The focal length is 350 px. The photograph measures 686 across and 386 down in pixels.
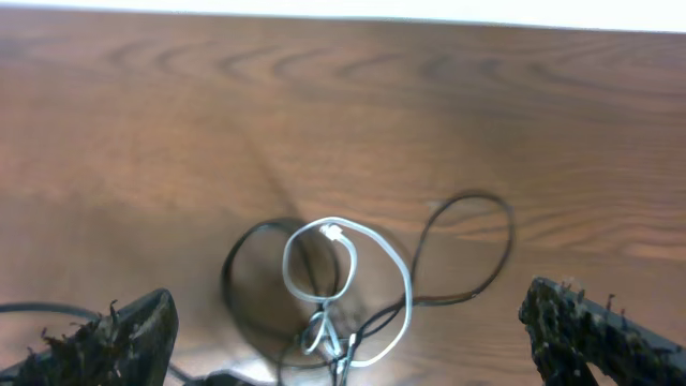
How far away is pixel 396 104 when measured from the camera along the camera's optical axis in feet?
1.791

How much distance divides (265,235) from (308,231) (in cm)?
6.4

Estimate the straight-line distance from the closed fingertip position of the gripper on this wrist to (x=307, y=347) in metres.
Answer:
0.422

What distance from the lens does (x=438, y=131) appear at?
0.531m

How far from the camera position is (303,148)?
0.542 meters

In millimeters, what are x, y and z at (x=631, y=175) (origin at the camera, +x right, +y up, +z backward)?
(417, 23, -492)

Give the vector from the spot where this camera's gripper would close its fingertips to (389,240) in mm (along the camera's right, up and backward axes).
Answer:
(71, -36, -404)

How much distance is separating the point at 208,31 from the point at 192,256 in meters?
0.388

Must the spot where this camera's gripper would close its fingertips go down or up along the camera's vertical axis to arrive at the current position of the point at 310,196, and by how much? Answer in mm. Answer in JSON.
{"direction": "up", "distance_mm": 27}

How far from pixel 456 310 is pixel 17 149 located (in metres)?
0.751

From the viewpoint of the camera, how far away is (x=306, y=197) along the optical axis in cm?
52.4

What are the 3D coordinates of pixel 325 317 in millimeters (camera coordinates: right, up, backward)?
(-20, -174, -477)

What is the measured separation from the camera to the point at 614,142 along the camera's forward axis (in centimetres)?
50.4

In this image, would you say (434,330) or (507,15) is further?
(507,15)

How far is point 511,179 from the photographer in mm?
504

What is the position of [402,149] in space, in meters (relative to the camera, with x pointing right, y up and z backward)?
(0.095, 0.064, -0.529)

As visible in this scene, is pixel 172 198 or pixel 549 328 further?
pixel 172 198

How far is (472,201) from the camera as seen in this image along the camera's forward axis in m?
0.502

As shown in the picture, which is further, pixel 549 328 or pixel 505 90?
pixel 505 90

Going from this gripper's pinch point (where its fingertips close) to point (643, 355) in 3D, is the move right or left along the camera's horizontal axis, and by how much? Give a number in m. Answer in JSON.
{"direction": "right", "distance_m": 0.050}

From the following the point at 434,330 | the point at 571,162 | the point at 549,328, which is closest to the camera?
the point at 549,328

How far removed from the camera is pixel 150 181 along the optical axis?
1.806ft

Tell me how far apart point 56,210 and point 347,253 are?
1.552 feet

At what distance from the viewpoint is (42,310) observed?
0.516m

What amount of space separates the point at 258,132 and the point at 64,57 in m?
0.400

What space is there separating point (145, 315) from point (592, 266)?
552 millimetres

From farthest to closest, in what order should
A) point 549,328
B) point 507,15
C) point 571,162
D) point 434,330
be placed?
point 507,15 > point 571,162 > point 434,330 > point 549,328
